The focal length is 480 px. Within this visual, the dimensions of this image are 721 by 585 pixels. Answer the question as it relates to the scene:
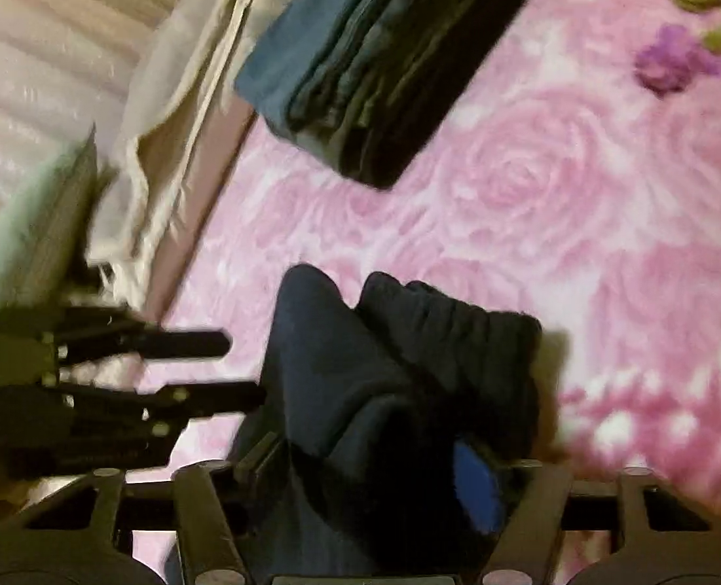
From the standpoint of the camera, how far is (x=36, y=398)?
17.4 centimetres

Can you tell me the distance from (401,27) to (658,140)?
20.8cm

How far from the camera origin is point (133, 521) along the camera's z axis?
7.6 centimetres

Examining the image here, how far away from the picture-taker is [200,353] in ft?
0.92

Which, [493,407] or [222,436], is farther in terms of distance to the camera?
[222,436]

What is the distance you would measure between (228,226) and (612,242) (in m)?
0.51

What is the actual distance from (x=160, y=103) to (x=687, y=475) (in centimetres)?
77.6

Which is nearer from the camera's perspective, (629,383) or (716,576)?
(716,576)

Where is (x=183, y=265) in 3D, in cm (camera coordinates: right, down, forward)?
(-25.7, -4.1, 68.2)

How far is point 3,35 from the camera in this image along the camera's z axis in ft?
4.49

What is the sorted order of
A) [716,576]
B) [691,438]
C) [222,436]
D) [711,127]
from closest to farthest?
1. [716,576]
2. [691,438]
3. [711,127]
4. [222,436]

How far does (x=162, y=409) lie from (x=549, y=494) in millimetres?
166

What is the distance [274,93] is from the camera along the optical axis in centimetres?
39.7

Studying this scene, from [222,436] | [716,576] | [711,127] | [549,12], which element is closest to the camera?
[716,576]

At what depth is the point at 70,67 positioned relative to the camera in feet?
5.16

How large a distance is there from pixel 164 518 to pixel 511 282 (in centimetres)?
21.9

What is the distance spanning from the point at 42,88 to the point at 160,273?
5.001 feet

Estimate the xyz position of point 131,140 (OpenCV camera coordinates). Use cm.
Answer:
(-33.6, -22.9, 64.6)

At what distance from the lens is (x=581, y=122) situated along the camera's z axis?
0.26 meters

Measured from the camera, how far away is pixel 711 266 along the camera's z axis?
0.566ft

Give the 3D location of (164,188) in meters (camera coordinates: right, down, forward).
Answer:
(-0.286, -0.155, 0.670)

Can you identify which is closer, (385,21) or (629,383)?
(629,383)

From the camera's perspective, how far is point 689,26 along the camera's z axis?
0.21 metres
